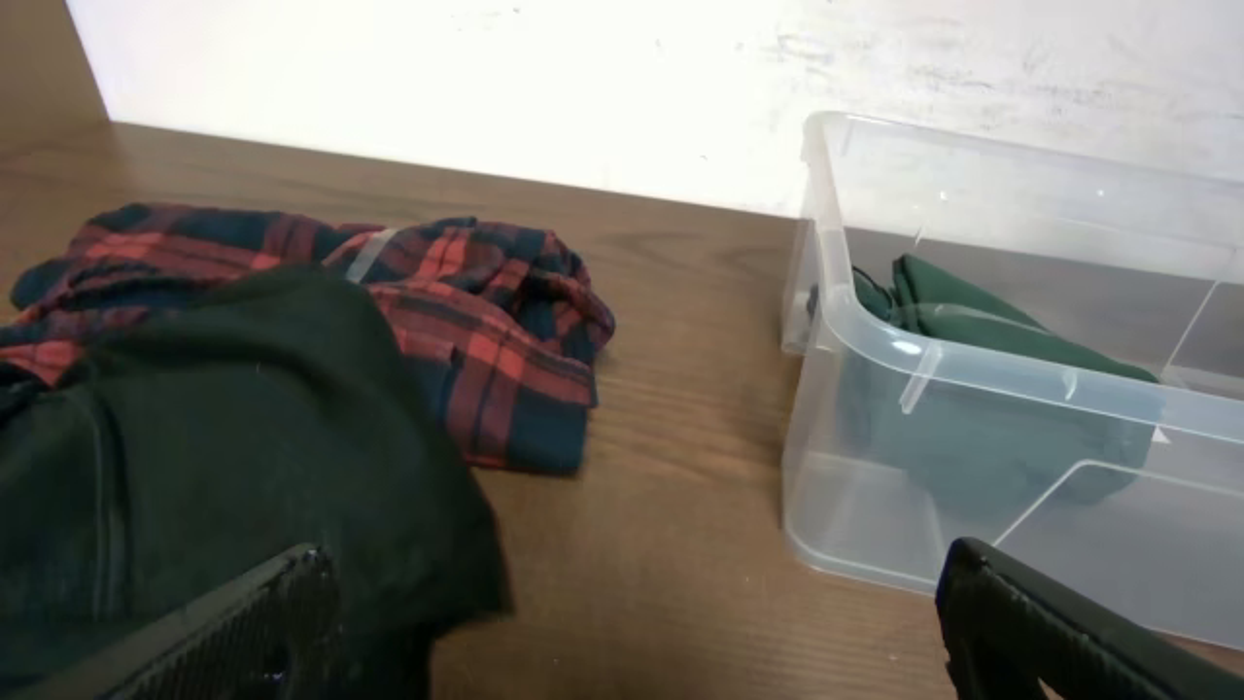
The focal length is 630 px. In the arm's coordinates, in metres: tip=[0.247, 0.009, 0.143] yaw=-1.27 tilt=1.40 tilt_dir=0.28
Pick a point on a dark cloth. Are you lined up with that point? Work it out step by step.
Dark cloth: pixel (477, 284)
Going straight down, the gripper lands: below the picture
Gap right in the picture ≈ -0.067 m
Gap up in the picture ≈ 0.233 m
Picture right, in the arm's axes = (cos(yaw), sin(yaw)) = (cos(-1.27), sin(-1.27)) = (0.296, -0.955)
Picture up, in the arm's axes = (-sin(yaw), cos(yaw)) = (0.955, 0.296)
Move = gap right × picture right + gap up × picture up = -0.067 × (0.296, -0.955) + 0.233 × (0.955, 0.296) = (0.203, 0.133) m
New position = tip + move = (0.247, 0.009) + (0.203, 0.133) = (0.450, 0.142) m
Distance to move = √(0.203² + 0.133²) = 0.243 m
Lined up (within 0.02 m)? 0.243 ≥ 0.02, so no
